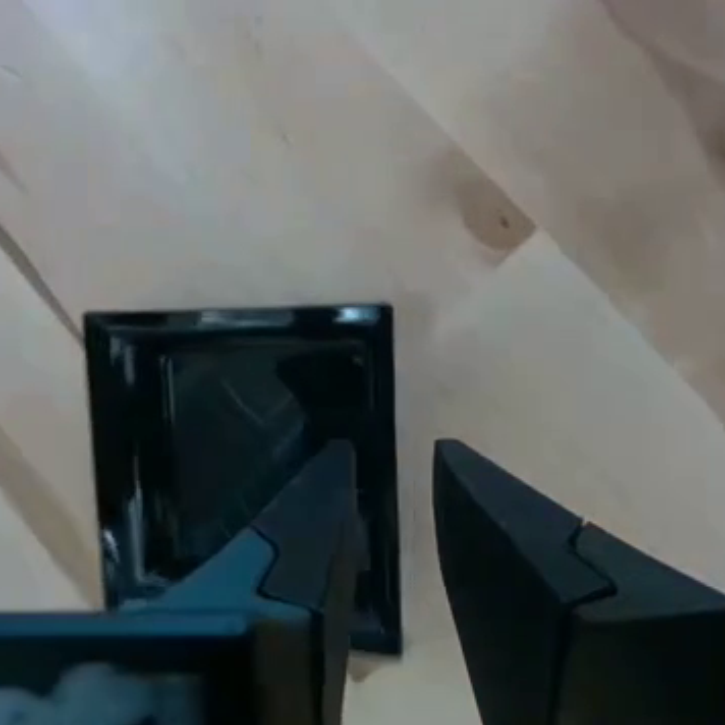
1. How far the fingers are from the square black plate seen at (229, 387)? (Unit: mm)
45 millimetres
